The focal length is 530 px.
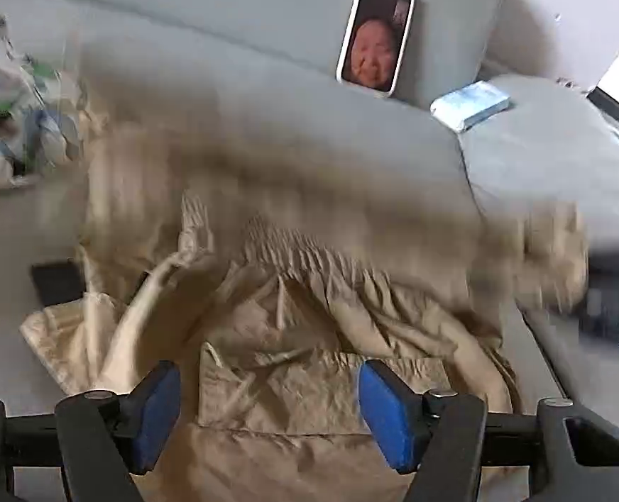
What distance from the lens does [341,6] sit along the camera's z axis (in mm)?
656

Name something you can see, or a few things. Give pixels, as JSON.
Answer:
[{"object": "khaki garment", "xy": [292, 314]}]

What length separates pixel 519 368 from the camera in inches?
16.35

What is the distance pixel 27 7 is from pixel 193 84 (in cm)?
22.8

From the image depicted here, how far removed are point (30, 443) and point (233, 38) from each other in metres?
0.648

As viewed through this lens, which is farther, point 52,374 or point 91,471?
point 52,374

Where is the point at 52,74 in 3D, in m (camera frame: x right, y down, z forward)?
(-0.214, -0.148, 0.387)

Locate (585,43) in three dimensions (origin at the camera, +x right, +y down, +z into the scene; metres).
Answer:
(0.536, -0.394, 0.860)

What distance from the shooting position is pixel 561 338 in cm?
46.5

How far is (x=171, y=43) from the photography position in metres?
0.550

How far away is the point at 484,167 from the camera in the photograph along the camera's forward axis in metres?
0.649

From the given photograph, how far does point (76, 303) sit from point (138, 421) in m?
0.187

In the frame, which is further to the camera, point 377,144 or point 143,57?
point 377,144

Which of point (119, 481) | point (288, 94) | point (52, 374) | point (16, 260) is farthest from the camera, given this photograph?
point (288, 94)

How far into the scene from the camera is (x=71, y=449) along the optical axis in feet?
0.242

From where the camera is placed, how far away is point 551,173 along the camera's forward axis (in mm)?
620

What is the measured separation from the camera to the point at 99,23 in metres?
0.519

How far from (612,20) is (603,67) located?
105 millimetres
